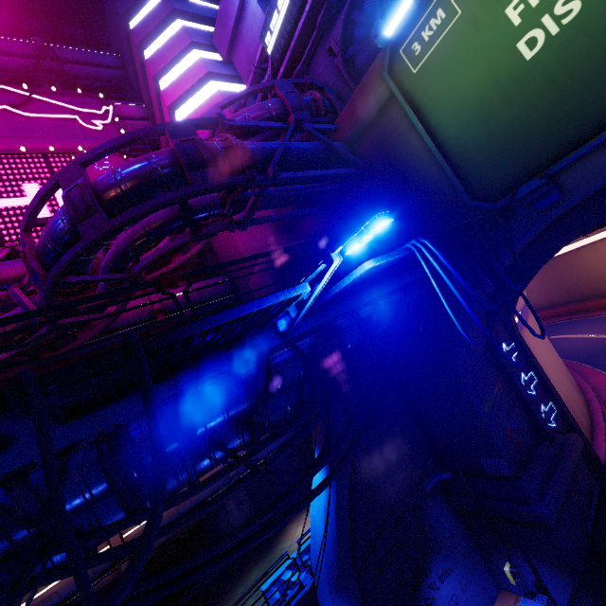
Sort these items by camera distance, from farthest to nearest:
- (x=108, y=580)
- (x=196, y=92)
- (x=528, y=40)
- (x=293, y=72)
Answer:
(x=196, y=92), (x=293, y=72), (x=108, y=580), (x=528, y=40)

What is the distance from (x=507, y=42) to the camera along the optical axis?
678cm

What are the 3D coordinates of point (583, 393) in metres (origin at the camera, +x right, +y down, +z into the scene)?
(17.87, 5.75, 19.28)

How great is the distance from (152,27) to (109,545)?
27948mm

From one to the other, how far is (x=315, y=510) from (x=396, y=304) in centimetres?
752

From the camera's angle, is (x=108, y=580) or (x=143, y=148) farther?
(x=143, y=148)

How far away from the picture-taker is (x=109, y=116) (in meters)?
18.5

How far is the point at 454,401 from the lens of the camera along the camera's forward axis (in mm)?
11414

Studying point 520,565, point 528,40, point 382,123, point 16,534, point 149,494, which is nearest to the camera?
point 16,534

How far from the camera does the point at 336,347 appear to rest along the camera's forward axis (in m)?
7.60

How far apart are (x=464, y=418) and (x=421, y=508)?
154 inches

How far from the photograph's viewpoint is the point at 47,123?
16703 mm

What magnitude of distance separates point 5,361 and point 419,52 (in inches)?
661

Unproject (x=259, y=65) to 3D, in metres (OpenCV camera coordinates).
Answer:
(-2.22, -12.21, 15.59)

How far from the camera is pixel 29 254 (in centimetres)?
841

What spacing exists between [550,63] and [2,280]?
18748 mm

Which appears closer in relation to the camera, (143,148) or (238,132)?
(238,132)

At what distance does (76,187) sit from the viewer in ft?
24.5

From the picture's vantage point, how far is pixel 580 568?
27.9ft

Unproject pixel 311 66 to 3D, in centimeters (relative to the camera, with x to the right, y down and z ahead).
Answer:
(45, -1191, 1528)

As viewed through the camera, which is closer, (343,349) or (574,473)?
(343,349)

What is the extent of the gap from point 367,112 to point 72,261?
999 cm

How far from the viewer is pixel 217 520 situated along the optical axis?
1520 centimetres
